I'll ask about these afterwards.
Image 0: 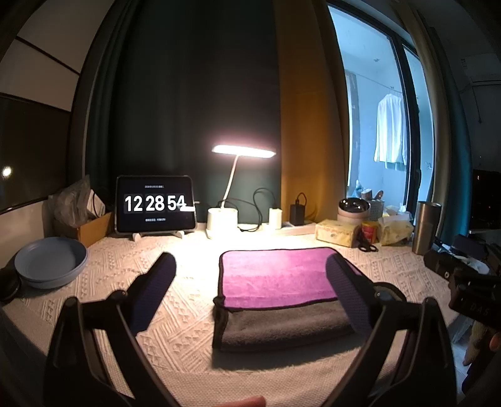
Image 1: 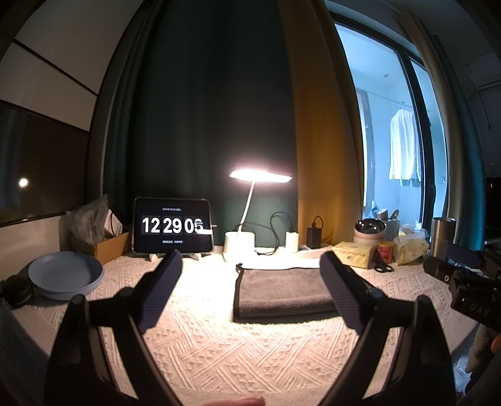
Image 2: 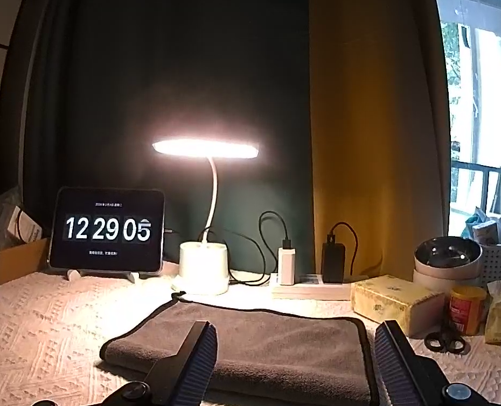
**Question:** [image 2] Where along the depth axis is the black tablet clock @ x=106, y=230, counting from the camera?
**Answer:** Roughly 64.1 centimeters.

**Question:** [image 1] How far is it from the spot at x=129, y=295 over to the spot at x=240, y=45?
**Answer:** Roughly 81.8 centimeters.

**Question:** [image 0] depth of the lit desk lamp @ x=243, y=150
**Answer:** Roughly 45.0 centimeters.

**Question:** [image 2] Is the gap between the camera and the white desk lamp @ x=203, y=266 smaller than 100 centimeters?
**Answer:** Yes.

